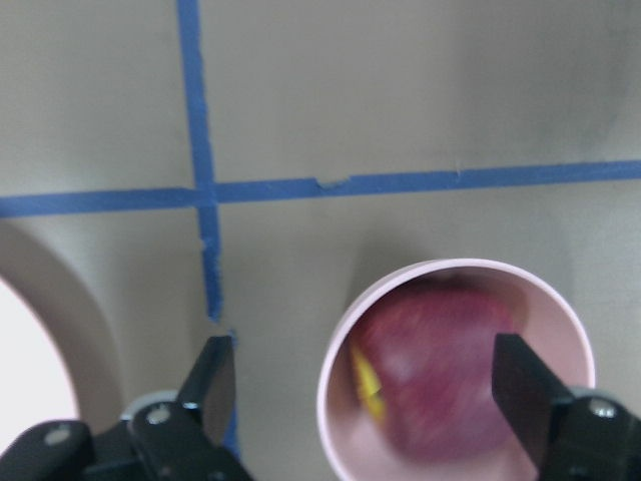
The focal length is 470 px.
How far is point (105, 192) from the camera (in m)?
0.219
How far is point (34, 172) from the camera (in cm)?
21.4
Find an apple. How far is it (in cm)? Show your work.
Position in the image: (422, 346)
Opposite edges: (424, 459), (434, 287)
Apparent size = √((434 − 424)² + (459 − 287)²) = 172 px
Actual size ≈ 7.1 cm
Depth = focal length × actual size ÷ apparent size = 470 × 7.1 ÷ 172 = 19.4 cm
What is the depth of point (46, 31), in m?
0.206
